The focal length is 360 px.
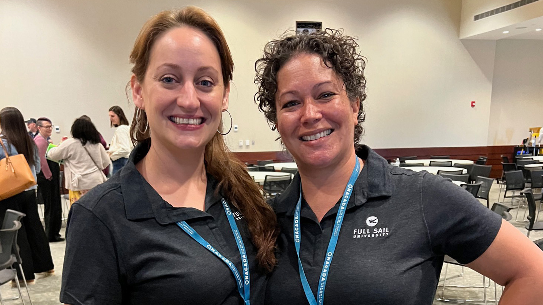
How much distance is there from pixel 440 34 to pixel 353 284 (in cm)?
1068

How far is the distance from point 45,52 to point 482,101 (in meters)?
11.7

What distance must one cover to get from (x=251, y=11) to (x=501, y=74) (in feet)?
25.8

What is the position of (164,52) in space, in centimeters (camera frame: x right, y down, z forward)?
(-34, -32, 114)

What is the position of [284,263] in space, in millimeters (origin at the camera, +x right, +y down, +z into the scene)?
(47, 391, 1247)

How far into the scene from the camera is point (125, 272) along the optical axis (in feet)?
3.40

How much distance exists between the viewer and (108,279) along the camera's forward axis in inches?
39.8

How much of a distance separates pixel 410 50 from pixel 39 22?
935 centimetres

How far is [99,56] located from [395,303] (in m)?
9.11

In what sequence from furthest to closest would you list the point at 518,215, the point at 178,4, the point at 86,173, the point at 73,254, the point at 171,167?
1. the point at 178,4
2. the point at 518,215
3. the point at 86,173
4. the point at 171,167
5. the point at 73,254

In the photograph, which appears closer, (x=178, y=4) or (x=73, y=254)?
(x=73, y=254)

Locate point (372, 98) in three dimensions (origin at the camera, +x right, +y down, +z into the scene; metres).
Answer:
(2.78, -1.51, 9.81)

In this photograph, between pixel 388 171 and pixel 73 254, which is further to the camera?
pixel 388 171

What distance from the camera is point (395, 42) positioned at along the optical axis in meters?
9.77

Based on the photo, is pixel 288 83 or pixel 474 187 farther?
pixel 474 187

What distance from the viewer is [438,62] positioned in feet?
33.1

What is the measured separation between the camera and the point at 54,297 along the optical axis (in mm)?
3764

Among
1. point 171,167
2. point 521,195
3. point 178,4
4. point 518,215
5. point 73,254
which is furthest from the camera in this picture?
point 178,4

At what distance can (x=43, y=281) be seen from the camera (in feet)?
13.7

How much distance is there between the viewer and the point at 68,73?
8352 millimetres

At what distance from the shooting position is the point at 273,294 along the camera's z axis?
3.95 ft

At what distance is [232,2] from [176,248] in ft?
29.1

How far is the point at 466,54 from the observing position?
33.4 feet
